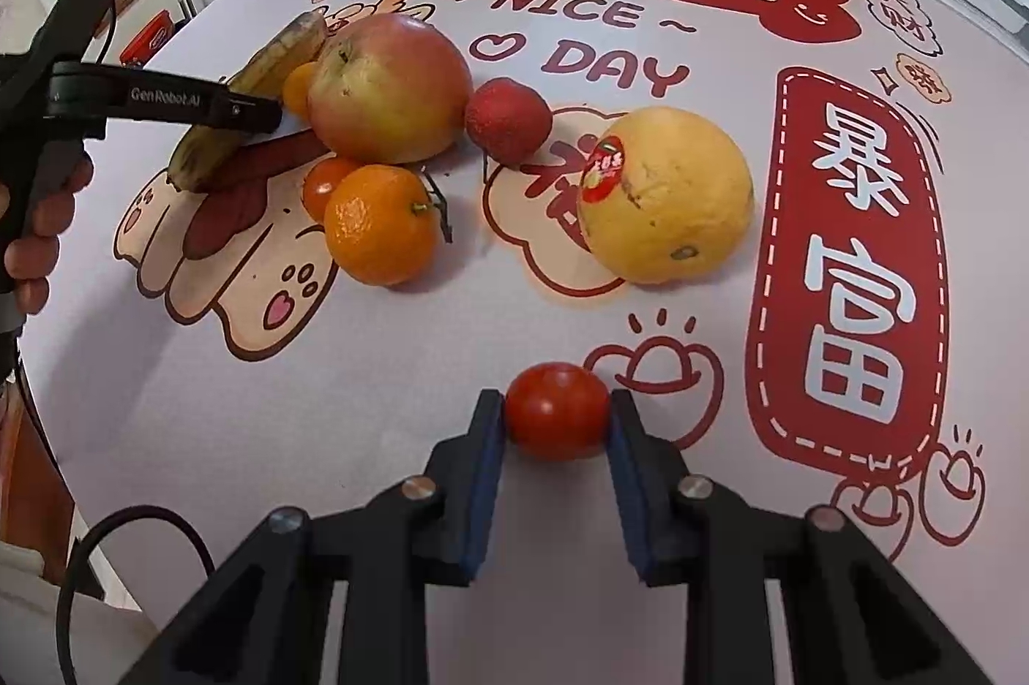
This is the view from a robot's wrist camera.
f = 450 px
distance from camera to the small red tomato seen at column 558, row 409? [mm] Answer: 106 mm
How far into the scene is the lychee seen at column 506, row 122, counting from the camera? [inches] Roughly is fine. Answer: 6 in
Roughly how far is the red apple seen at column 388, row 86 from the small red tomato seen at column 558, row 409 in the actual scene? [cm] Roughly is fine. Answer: 12 cm
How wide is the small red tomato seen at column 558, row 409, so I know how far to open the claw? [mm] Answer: 27 mm
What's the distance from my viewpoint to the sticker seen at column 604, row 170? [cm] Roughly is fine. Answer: 12 cm
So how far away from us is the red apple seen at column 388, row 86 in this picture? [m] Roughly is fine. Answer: 0.13 m
